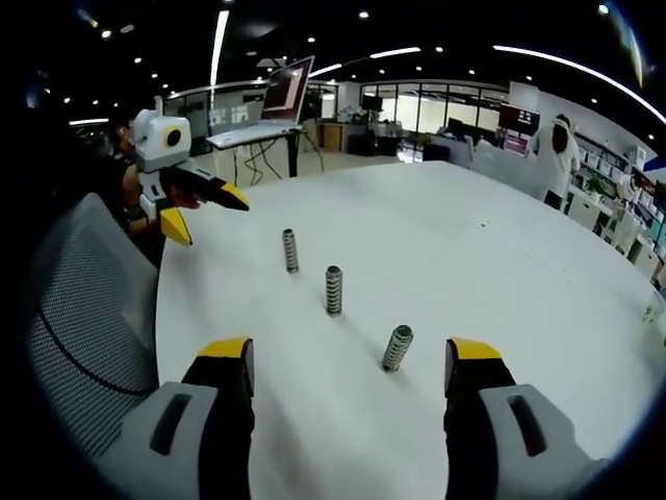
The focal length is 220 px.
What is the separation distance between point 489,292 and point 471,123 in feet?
18.00

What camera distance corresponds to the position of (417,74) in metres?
4.15

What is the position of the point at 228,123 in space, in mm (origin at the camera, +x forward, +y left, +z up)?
(4140, 2693, 2962)

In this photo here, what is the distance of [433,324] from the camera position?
212 millimetres

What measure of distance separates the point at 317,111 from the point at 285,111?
483.1cm

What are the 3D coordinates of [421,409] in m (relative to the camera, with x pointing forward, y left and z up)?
(0.136, -0.065, -0.131)

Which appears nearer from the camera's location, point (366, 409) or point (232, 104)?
point (366, 409)

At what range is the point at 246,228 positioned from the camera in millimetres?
383

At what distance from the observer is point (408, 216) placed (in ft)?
1.44

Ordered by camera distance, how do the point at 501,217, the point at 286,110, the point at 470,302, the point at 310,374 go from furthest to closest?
1. the point at 286,110
2. the point at 501,217
3. the point at 470,302
4. the point at 310,374

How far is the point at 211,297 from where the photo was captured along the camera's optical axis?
0.24 metres

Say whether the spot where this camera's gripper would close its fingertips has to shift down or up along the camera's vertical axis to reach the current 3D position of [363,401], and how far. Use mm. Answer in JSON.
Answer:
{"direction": "down", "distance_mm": 62}

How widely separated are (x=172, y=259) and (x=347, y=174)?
567mm

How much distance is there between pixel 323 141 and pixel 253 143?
4777mm

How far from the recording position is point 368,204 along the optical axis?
48.3 centimetres

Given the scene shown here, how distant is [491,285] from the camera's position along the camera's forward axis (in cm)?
25.9

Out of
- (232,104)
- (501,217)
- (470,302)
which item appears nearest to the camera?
(470,302)

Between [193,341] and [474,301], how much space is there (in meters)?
0.33

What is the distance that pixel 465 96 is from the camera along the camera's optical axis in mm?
3728

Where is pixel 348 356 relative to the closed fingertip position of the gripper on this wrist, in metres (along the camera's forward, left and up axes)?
(0.059, -0.002, -0.037)

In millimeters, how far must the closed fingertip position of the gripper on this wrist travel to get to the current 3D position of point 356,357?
69

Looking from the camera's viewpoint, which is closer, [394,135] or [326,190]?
[326,190]

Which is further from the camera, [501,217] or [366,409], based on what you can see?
[501,217]

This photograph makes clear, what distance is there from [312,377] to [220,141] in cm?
67.5

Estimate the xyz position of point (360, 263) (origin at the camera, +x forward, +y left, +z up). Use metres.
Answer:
(0.304, -0.026, -0.020)

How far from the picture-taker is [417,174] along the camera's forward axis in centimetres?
75.6

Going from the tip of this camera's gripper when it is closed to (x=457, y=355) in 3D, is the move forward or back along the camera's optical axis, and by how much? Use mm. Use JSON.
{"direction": "back", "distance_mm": 59}
